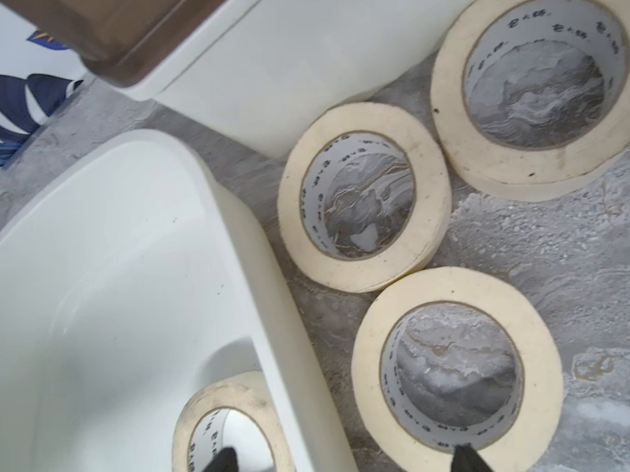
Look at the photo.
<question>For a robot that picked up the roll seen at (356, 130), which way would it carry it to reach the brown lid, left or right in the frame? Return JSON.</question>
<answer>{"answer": "left"}</answer>
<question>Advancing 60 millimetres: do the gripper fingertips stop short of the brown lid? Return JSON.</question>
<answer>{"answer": true}</answer>
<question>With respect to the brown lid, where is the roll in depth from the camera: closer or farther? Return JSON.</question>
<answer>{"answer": "farther"}</answer>
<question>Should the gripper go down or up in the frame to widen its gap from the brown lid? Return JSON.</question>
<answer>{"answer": "down"}</answer>
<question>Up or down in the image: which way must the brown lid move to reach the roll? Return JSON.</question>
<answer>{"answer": "down"}</answer>
